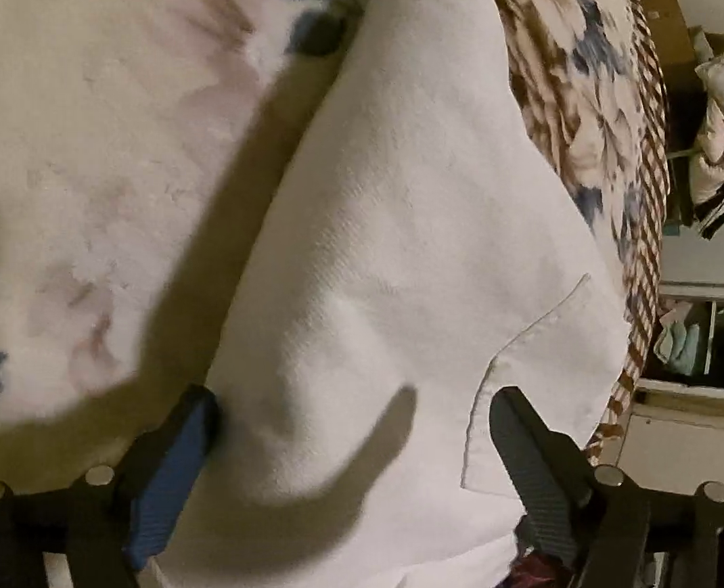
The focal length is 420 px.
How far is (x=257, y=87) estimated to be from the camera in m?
0.110

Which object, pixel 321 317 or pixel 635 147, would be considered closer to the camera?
pixel 321 317

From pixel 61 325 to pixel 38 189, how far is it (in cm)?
3.6

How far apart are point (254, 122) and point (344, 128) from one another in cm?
2.9

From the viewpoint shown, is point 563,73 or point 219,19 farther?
point 563,73

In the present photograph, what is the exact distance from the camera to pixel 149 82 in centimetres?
9.1

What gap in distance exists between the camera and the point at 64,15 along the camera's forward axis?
0.070 metres

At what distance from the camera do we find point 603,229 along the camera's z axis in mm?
270

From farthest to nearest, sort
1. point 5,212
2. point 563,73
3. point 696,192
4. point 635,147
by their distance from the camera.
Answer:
point 696,192
point 635,147
point 563,73
point 5,212

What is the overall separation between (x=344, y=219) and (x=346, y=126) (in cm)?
2.7

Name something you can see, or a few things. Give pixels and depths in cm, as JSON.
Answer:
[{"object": "floral blanket", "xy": [31, 103], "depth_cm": 7.2}]

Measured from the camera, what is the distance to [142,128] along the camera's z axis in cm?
9.3

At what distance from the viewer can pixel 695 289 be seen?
181.2 centimetres

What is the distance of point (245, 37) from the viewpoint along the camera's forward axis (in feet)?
0.342

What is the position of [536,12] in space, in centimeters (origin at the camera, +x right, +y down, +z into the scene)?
(11.6, -18.1, 20.6)

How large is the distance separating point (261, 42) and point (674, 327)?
263.5 centimetres

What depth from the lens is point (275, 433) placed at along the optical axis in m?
0.102

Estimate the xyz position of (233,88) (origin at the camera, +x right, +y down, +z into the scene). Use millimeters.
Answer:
(-37, -60, 106)
